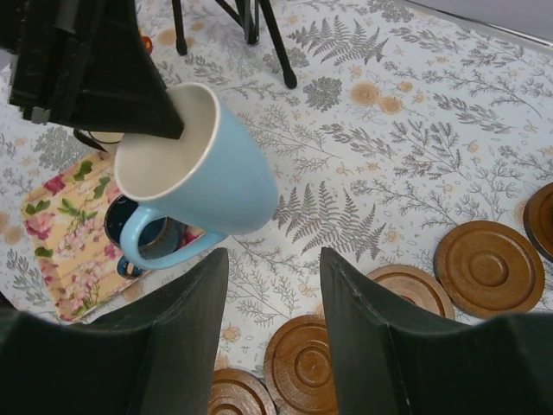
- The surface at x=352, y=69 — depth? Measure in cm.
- That's 50.5 centimetres.
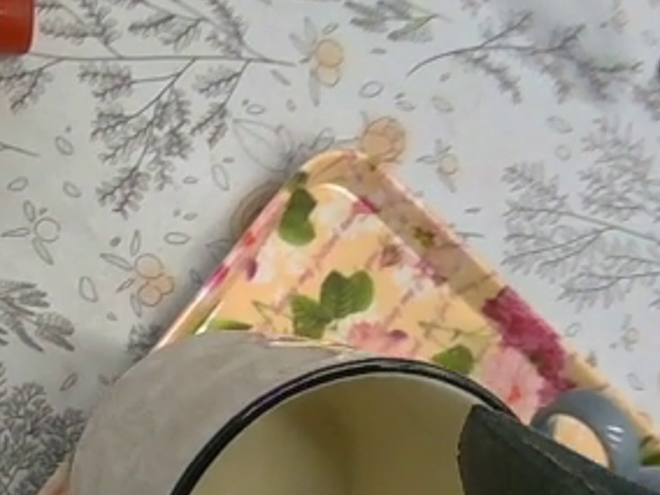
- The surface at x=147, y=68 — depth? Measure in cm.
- That's 31.9 centimetres.
